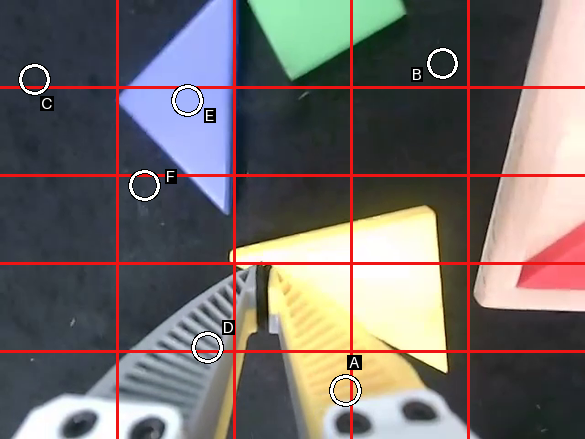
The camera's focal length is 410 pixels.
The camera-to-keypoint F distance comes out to 13.8 cm.
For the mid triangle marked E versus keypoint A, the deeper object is the mid triangle marked E.
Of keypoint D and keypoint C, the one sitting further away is keypoint C.
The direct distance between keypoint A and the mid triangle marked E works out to 8.6 cm.
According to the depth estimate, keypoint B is 12.2 cm from the camera.
